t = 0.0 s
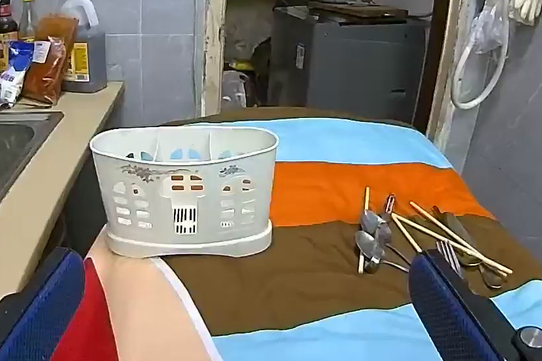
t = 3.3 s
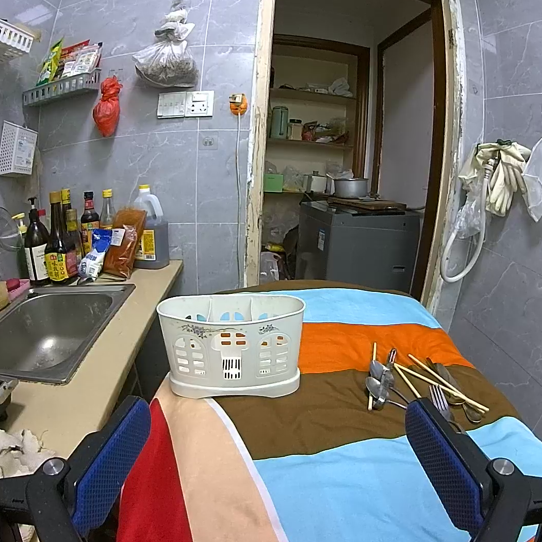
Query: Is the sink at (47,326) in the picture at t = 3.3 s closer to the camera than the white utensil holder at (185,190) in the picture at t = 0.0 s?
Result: No.
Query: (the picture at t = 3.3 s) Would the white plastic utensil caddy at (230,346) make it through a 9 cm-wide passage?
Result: No.
